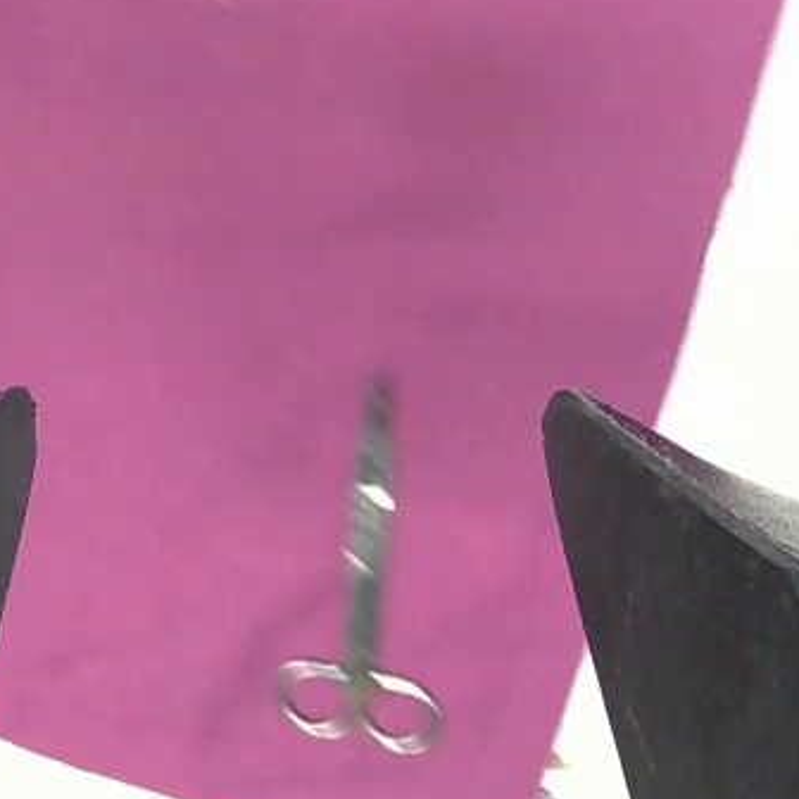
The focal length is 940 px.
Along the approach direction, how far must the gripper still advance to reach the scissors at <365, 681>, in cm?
Close to 1.7 cm.
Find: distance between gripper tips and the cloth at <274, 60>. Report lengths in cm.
I estimate 12.5 cm.
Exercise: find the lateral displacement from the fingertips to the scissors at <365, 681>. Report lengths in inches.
Something like 0.9 in to the right.
